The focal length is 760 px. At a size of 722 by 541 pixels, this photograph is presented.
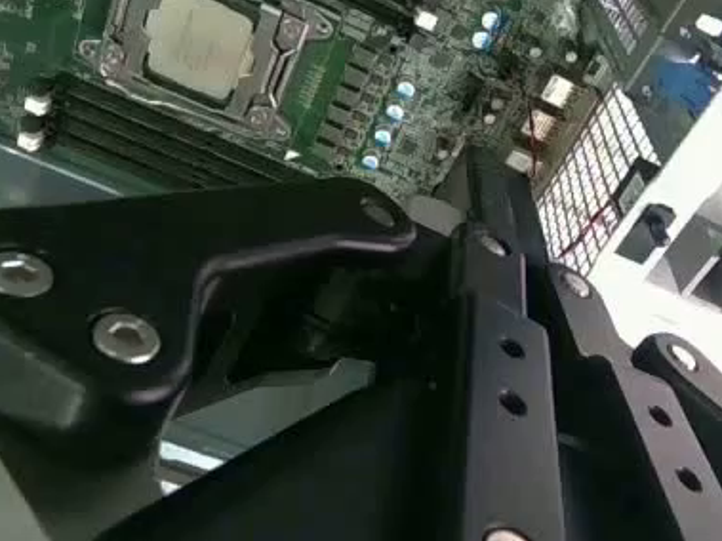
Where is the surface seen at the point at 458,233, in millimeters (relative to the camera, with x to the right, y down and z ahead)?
(16, -6, 126)

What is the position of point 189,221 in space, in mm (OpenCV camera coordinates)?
(-21, -6, 96)

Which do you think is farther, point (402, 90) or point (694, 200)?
point (402, 90)

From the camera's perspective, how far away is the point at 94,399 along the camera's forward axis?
0.070 m

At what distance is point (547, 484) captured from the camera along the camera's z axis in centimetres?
7.5

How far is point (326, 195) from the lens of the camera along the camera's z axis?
115 millimetres

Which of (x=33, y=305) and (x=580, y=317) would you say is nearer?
(x=33, y=305)

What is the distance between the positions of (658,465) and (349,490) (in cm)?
3.5

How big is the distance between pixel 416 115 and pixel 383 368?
0.255m

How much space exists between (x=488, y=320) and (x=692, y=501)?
1.28 inches

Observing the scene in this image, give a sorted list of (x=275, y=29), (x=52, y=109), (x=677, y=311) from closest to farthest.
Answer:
(x=275, y=29), (x=52, y=109), (x=677, y=311)

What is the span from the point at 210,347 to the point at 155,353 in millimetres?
23

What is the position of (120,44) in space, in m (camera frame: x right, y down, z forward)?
(-0.108, -0.102, 0.347)

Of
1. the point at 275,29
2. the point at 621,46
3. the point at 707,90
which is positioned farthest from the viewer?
the point at 275,29

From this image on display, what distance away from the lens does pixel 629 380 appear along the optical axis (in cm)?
9.9

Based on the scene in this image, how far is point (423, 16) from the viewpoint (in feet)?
1.006

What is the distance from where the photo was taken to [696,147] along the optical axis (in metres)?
0.188

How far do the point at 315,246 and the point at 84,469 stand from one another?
42 millimetres

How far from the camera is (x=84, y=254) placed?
0.276 feet

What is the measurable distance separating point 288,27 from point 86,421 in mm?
288

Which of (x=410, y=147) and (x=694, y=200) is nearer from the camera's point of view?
(x=694, y=200)

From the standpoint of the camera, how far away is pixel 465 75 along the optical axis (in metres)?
0.339

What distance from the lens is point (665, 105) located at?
220 mm
